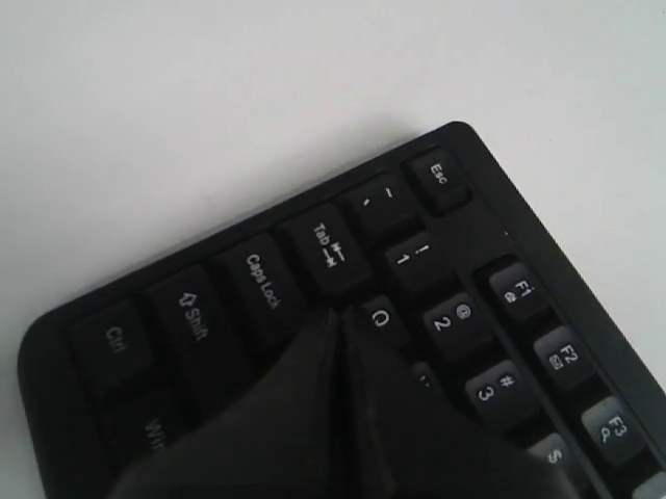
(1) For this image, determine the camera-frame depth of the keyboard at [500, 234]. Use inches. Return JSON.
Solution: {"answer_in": 6}
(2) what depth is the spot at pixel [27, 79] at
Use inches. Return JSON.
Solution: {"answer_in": 7}
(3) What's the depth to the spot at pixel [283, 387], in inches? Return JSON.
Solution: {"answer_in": 3}
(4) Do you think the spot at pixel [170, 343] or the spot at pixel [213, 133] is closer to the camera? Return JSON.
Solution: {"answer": "spot at pixel [170, 343]"}
